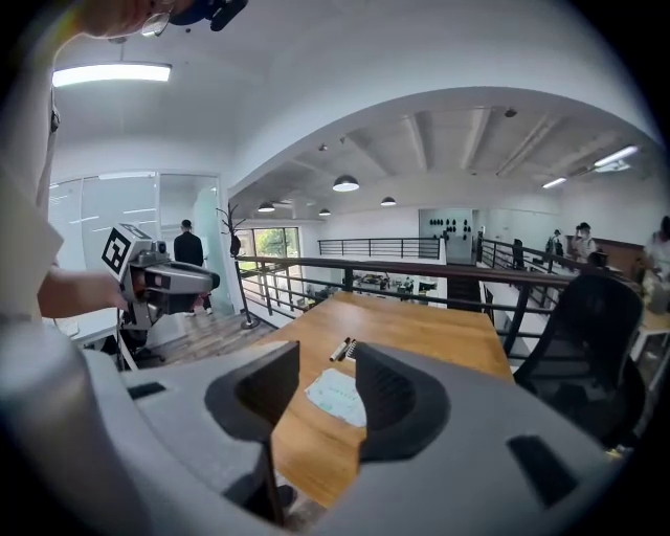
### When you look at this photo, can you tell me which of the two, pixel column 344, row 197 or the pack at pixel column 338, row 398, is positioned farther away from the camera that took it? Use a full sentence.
Measured from the camera, the farther of pixel column 344, row 197 and the pack at pixel column 338, row 398 is pixel column 344, row 197.

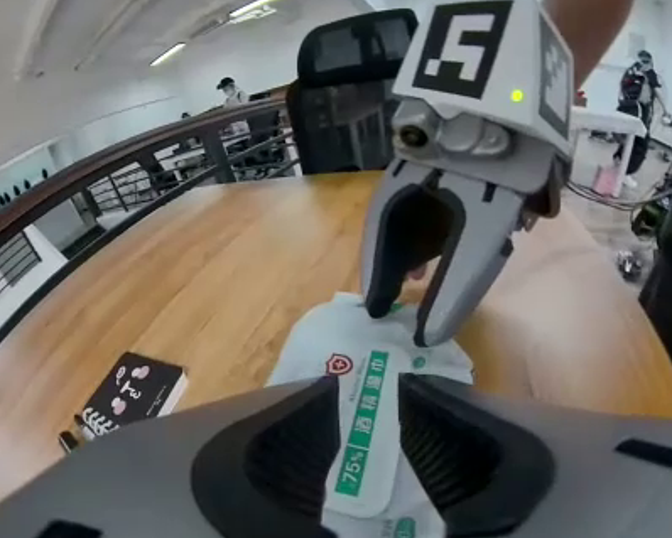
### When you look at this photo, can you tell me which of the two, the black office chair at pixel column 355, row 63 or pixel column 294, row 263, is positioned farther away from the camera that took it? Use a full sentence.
Measured from the camera, the farther of the black office chair at pixel column 355, row 63 and pixel column 294, row 263 is the black office chair at pixel column 355, row 63.

